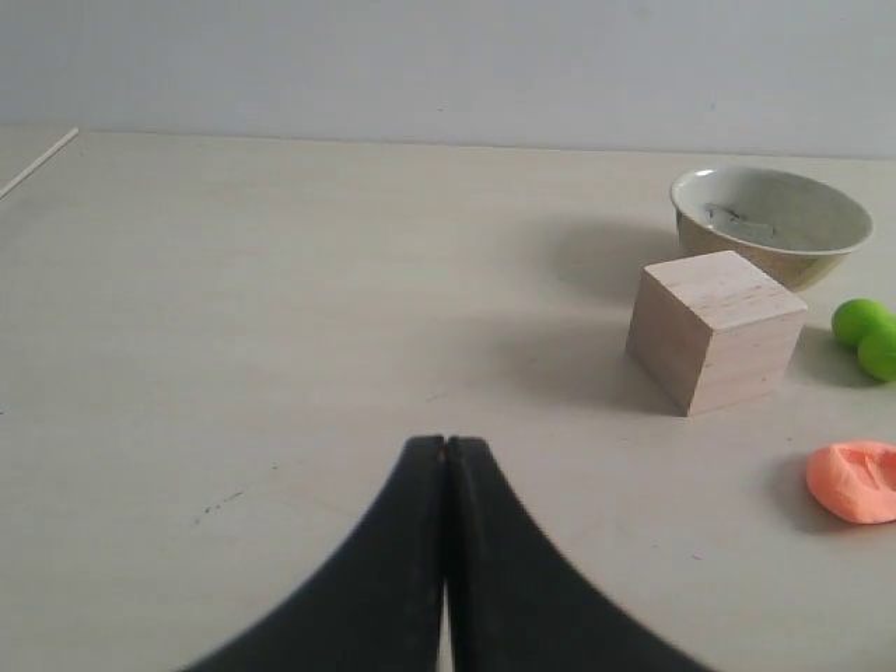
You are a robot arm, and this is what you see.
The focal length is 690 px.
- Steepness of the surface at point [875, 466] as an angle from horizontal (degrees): 6 degrees
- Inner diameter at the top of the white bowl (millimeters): 121mm
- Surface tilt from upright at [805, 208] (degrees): 21 degrees
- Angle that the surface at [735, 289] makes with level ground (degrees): 1 degree
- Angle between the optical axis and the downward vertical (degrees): 52 degrees
